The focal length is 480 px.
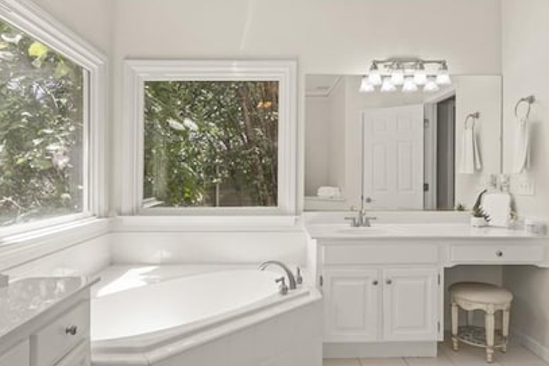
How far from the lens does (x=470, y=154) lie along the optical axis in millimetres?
3694

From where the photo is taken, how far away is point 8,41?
2.31 metres

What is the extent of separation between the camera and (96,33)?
10.3 feet

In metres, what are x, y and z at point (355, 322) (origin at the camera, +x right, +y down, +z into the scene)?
(0.51, 0.88, 3.12)

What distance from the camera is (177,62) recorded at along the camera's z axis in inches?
138

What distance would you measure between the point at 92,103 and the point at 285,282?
1.84 m

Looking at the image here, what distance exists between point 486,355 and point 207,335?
2096mm

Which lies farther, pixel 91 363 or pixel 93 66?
pixel 93 66

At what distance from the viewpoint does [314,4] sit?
3568 mm

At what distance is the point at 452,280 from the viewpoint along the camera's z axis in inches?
146

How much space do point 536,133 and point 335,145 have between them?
1319 mm

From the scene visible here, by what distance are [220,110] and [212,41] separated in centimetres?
52

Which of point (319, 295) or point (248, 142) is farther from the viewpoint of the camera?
point (248, 142)

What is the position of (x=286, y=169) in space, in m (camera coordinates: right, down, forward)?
(0.09, -0.10, 3.64)

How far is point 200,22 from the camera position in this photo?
3507 mm

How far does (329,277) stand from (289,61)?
1602 millimetres

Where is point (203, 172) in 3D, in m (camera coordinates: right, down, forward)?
(-0.56, -0.09, 3.68)

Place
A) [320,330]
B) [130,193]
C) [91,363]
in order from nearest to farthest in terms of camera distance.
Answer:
1. [91,363]
2. [320,330]
3. [130,193]

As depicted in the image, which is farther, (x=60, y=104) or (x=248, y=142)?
(x=248, y=142)

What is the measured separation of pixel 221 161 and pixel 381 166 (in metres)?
1.21

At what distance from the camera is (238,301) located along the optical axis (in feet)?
10.6

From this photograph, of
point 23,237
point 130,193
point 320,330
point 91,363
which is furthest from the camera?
point 130,193

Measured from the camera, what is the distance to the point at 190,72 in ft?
11.7
